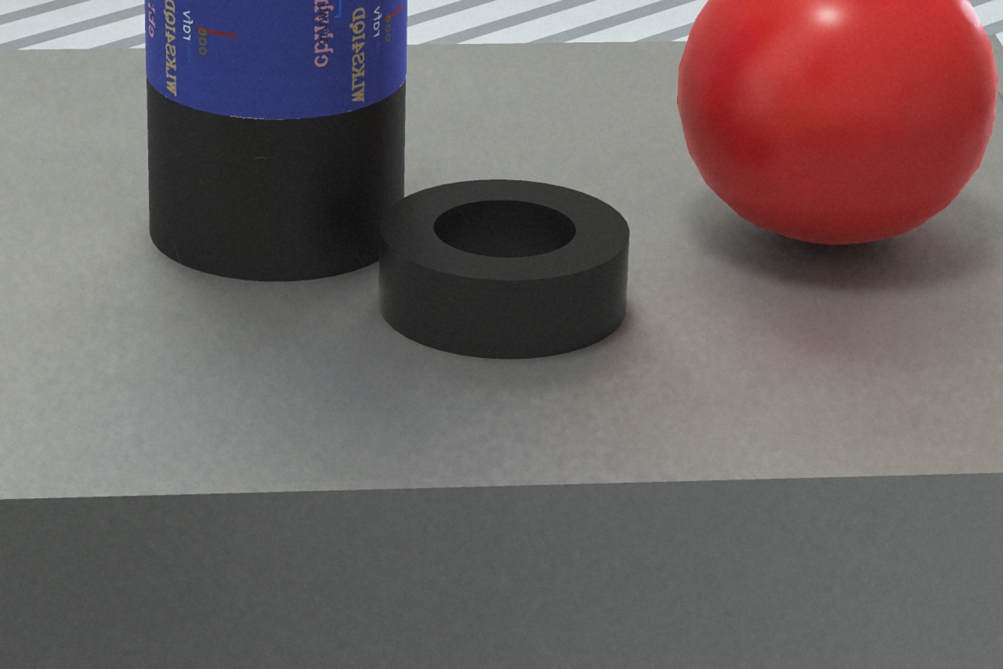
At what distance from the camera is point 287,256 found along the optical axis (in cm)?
79.0

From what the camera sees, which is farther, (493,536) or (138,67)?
(138,67)

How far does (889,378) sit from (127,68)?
0.830ft

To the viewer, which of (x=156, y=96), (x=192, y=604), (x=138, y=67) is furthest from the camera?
(x=138, y=67)

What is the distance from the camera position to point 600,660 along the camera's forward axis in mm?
726

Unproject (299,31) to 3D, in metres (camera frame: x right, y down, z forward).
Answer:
(-0.045, -0.067, 0.767)

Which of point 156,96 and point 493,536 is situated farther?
point 156,96

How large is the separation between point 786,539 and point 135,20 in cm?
179.1

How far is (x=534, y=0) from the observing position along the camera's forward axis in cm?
251.9

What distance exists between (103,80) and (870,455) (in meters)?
0.271

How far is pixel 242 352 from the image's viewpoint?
0.758 meters

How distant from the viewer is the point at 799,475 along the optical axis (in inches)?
28.06

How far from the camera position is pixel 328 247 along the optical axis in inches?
31.18

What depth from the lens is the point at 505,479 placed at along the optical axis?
27.87 inches

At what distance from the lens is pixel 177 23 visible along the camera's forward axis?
2.539 feet

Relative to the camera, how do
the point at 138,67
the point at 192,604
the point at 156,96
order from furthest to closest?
the point at 138,67 → the point at 156,96 → the point at 192,604

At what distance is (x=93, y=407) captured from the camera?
0.732 meters

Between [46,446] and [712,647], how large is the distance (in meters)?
0.145

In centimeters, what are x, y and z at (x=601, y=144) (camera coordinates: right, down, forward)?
(2.5, -4.8, 87.2)

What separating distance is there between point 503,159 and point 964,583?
0.191 m

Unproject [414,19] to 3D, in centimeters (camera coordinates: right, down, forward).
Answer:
(-6.2, -22.6, 247.8)

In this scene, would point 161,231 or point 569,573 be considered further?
point 161,231

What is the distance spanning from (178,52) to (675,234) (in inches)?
5.07
